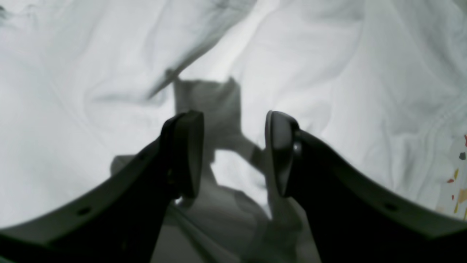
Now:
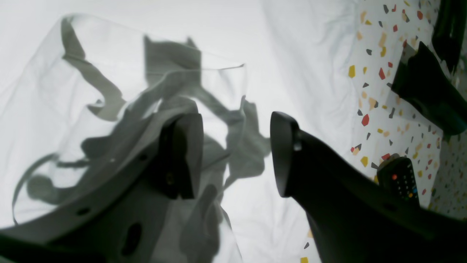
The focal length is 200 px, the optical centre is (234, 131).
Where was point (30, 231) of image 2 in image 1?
on the gripper
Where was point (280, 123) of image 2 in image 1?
on the gripper
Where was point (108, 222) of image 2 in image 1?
on the gripper
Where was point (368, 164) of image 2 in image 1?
out of view
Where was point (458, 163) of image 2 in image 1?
out of view
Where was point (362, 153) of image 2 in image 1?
out of view
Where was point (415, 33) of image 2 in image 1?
out of view
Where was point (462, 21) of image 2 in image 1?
out of view
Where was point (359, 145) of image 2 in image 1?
out of view
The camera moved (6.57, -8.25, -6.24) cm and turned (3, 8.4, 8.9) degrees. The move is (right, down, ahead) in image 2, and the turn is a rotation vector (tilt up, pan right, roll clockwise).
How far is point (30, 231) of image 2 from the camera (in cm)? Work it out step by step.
Same point in image 1: it moves with the camera, so can't triangulate
Depth by eye ≈ 4.5 cm
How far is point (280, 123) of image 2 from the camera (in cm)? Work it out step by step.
Same point in image 1: it moves with the camera, so can't triangulate
Depth by eye ≈ 9.7 cm
